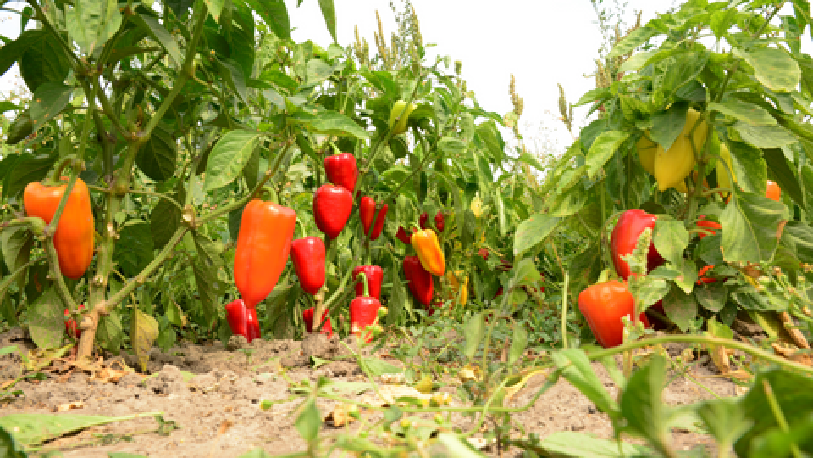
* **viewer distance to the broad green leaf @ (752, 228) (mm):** 816
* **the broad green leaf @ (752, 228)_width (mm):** 72
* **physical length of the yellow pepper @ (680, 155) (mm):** 109
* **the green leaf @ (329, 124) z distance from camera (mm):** 858
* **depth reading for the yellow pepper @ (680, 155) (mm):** 882
